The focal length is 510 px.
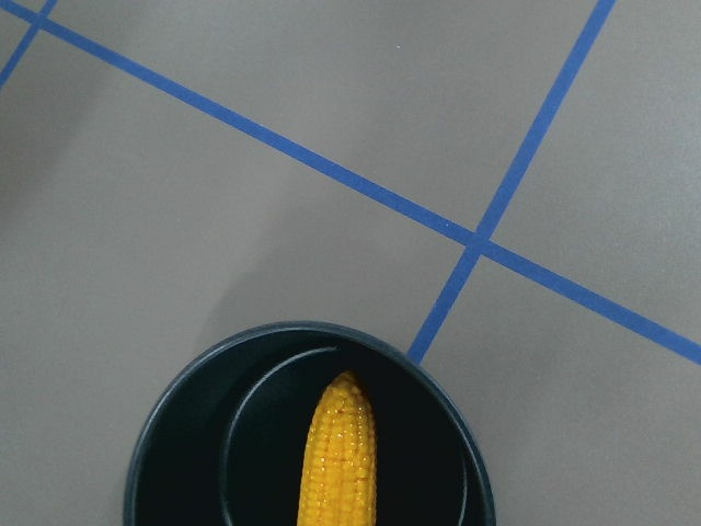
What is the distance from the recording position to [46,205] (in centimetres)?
38.6

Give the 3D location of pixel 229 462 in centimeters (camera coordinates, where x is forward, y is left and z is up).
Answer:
(32.0, 7.7, -12.8)

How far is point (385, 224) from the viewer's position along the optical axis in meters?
0.33

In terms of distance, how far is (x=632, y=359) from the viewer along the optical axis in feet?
0.94

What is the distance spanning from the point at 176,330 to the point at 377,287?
14.2 centimetres

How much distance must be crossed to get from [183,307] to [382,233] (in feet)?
0.48

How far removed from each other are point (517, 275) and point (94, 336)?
29.2 cm

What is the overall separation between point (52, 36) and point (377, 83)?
279 millimetres

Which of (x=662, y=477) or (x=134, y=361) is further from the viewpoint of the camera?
(x=134, y=361)

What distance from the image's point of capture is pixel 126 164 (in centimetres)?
37.8

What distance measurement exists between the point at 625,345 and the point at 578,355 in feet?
0.09

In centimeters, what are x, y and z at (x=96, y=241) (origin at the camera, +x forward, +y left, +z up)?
(37.2, 18.7, 1.4)

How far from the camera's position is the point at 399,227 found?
32.8cm

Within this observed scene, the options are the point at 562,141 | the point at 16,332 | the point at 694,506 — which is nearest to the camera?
the point at 694,506

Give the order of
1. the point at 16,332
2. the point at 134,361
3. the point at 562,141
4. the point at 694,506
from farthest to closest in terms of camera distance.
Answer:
the point at 16,332, the point at 134,361, the point at 562,141, the point at 694,506

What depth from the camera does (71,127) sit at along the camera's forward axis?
15.51 inches

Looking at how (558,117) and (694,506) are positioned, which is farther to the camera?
(558,117)

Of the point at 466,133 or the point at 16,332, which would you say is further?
the point at 16,332

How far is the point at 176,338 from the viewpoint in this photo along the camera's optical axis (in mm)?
346

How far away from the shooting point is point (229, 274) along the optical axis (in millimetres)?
346

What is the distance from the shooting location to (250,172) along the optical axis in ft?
1.17

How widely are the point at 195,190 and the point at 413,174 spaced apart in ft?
0.51

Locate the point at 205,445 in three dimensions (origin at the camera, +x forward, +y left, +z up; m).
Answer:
(0.308, 0.089, -0.112)
